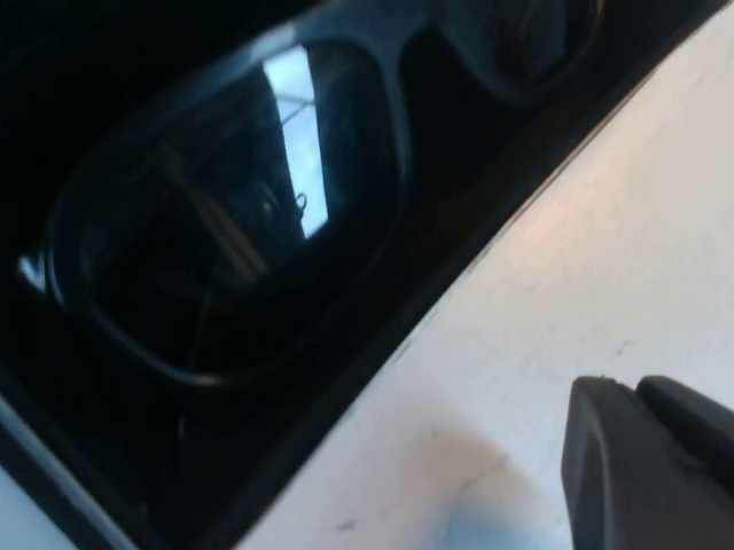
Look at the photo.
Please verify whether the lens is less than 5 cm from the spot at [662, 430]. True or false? False
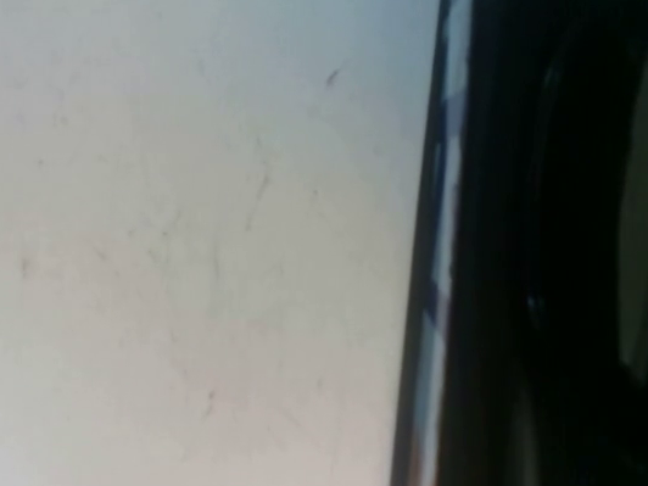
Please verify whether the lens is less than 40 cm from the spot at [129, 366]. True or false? True
